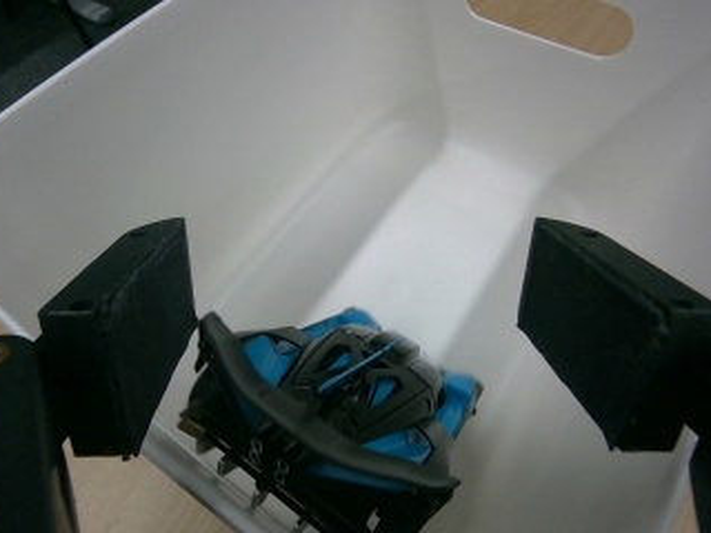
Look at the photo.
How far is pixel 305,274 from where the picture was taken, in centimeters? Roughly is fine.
Pixel 305,274 appears at a camera distance of 27 centimeters.
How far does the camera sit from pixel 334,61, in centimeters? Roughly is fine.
As far as I can tell, pixel 334,61 is 26 centimeters from the camera.
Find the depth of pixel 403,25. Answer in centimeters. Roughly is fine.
In camera coordinates, pixel 403,25 has a depth of 28 centimeters.
